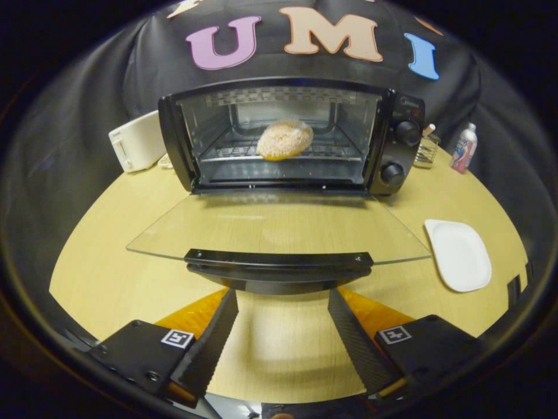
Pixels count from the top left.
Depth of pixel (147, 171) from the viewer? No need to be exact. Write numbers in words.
Three hundred ninety-nine millimetres.
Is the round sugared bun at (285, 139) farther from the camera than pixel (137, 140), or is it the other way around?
Pixel (137, 140).
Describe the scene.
A black toaster oven stands on a light wooden table with its glass door lowered and a pale bun on the rack inside. A white plate lies to the right, and two gripper fingers reach in from the bottom. Behind the oven, colorful letters hang on a dark cloth backdrop.
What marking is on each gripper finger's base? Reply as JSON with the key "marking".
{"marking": "black-and-white square tag"}
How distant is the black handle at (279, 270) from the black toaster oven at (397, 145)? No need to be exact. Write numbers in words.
Two hundred nineteen millimetres.
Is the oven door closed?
No, the oven door is open.
